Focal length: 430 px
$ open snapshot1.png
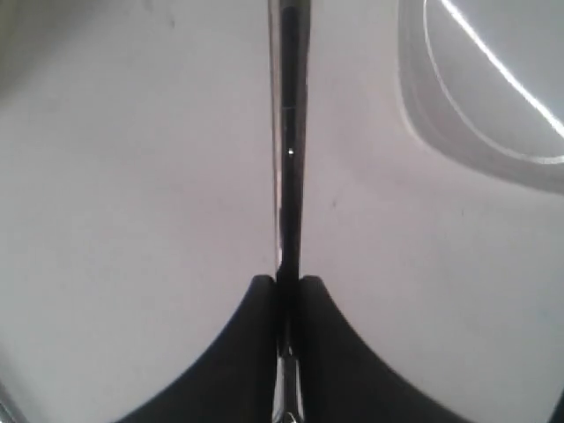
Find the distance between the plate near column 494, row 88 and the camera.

294 mm

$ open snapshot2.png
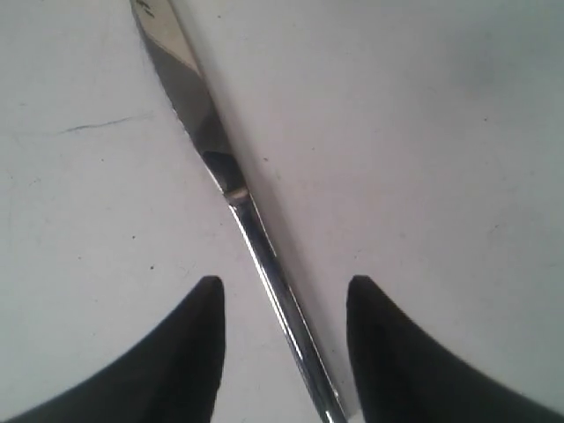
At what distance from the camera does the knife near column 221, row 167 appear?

179 mm

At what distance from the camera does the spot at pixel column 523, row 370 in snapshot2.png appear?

193 mm

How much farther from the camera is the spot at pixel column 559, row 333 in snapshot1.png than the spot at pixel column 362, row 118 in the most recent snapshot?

112 mm

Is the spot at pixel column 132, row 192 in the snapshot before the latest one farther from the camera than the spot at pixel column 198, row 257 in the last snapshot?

yes

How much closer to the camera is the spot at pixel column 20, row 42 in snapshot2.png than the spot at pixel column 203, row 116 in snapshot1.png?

68 mm

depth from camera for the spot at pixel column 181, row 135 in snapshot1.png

235 mm

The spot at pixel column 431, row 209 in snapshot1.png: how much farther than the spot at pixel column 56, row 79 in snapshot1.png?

54 mm

